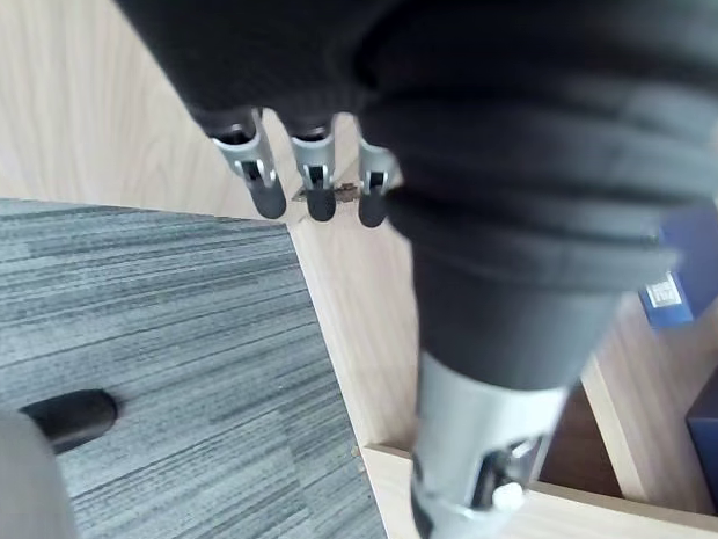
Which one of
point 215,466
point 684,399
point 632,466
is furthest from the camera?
point 215,466

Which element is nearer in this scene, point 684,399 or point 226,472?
point 684,399

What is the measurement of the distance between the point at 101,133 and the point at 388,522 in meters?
0.65

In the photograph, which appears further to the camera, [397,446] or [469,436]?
[397,446]

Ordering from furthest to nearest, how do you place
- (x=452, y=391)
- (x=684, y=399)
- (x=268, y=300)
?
(x=268, y=300) > (x=684, y=399) > (x=452, y=391)

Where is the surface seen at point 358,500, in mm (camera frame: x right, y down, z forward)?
(-2, 385, 566)

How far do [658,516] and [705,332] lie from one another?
250 mm

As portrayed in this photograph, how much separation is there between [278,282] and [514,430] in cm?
56.9

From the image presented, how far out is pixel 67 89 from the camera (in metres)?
0.26

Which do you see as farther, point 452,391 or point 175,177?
point 175,177

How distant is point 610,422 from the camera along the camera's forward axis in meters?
0.25

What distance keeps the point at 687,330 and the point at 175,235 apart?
665mm

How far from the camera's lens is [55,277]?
0.46 meters

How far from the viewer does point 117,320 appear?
18.83 inches

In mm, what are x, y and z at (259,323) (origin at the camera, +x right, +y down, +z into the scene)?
(-162, 89, 567)

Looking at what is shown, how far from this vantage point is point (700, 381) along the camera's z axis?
0.34m

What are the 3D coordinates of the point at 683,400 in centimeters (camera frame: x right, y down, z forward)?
(30.4, 12.2, 30.8)

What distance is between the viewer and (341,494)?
554 millimetres

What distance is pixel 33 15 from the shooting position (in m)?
0.20

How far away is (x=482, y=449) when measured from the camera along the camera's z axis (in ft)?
0.20

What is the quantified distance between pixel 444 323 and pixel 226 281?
55.0 cm

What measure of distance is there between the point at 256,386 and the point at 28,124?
403 mm

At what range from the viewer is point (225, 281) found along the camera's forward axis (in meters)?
0.56
